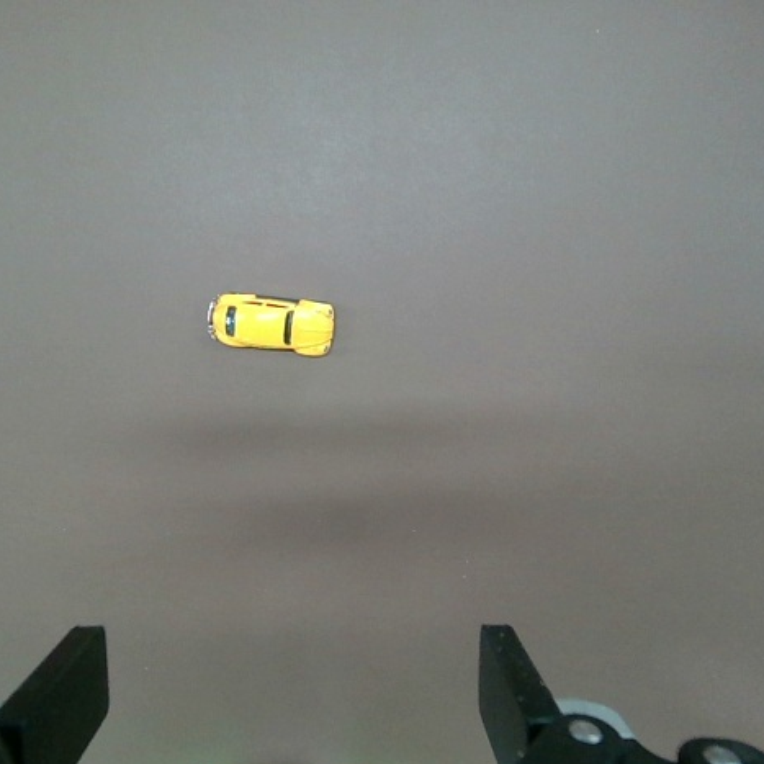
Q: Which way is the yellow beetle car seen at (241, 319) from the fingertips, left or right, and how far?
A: 0.070 metres left
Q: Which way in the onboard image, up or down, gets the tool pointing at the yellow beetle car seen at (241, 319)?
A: Up
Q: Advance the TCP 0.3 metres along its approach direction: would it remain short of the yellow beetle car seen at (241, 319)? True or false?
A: True
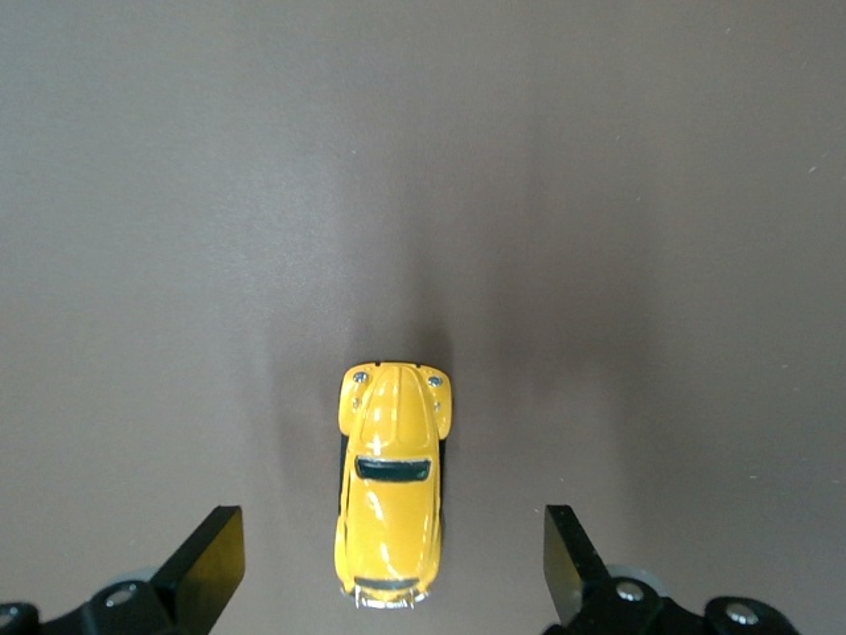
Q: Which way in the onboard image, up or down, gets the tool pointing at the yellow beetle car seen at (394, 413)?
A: Up
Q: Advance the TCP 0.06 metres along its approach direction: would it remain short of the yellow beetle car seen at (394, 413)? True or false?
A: False
